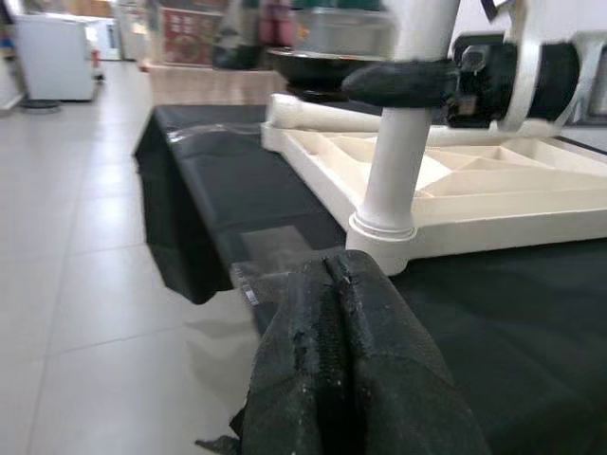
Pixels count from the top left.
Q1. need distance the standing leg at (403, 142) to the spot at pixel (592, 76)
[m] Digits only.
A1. 0.112

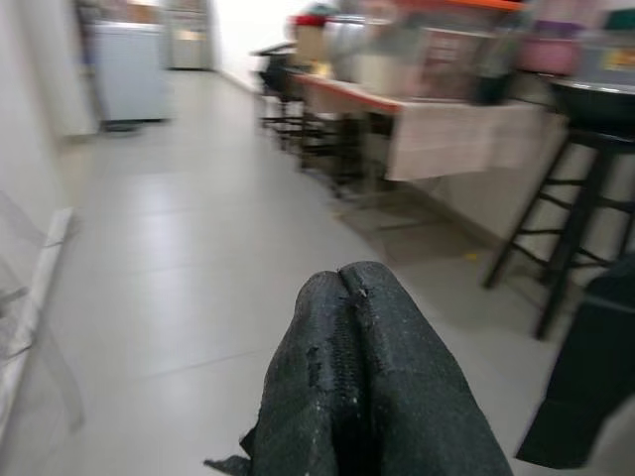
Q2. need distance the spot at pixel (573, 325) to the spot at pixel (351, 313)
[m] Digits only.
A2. 0.741

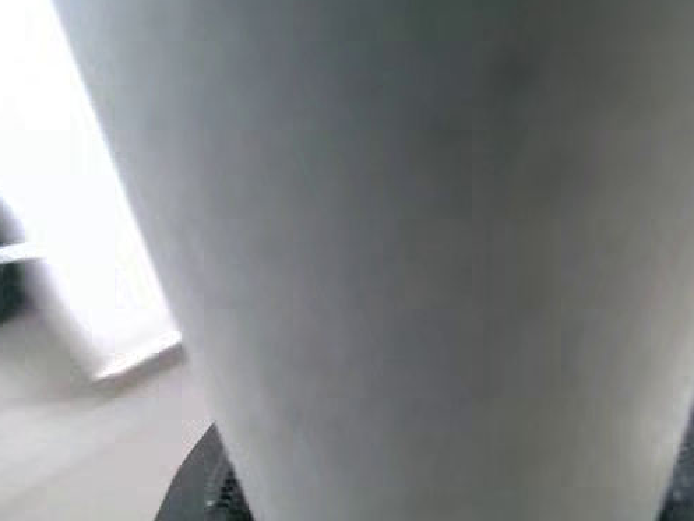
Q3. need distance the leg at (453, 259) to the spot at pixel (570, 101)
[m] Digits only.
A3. 0.012

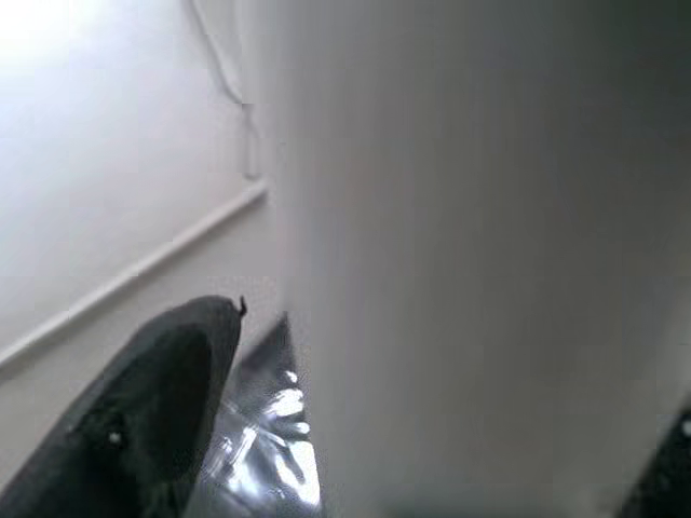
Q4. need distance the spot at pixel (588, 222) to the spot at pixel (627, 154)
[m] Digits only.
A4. 0.013

